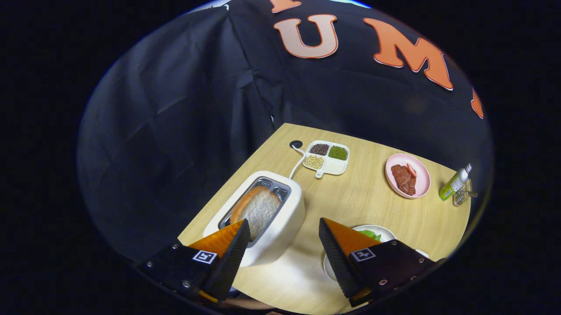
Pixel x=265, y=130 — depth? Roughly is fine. The estimated depth of pixel x=265, y=130 from the camera is 98 centimetres.
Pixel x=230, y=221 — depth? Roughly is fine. The estimated depth of pixel x=230, y=221 from the camera is 21 centimetres.
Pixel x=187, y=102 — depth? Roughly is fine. The estimated depth of pixel x=187, y=102 from the camera is 55 centimetres.
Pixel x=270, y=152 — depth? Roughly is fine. The estimated depth of pixel x=270, y=152 from the camera is 61 centimetres.
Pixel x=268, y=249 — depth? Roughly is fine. The estimated depth of pixel x=268, y=249 from the camera is 19 centimetres.
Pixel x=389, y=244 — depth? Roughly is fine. The estimated depth of pixel x=389, y=244 from the camera is 6 centimetres.
